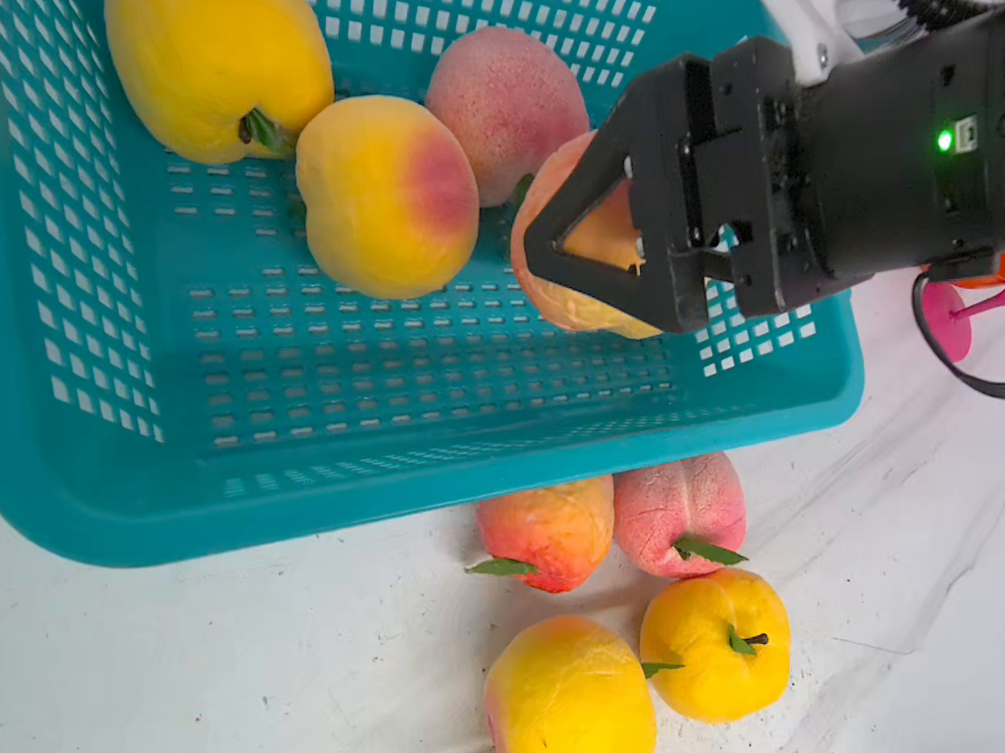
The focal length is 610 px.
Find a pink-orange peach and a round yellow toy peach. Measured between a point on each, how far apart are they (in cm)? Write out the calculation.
Pink-orange peach: pixel (502, 90), depth ~ 27.9 cm
Round yellow toy peach: pixel (382, 170), depth ~ 24.3 cm
Difference in the image plane ~ 6.6 cm
Depth difference = 27.9 - 24.3 = 3.6 cm
Distance = sqrt(difference in the image plane**2 + depth difference**2) = sqrt(6.6**2 + 3.6**2) = 7.5 cm
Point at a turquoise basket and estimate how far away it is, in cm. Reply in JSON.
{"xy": [201, 403], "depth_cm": 26.2}
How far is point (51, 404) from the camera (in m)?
0.166
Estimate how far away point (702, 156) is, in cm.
16.5
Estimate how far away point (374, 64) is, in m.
0.319
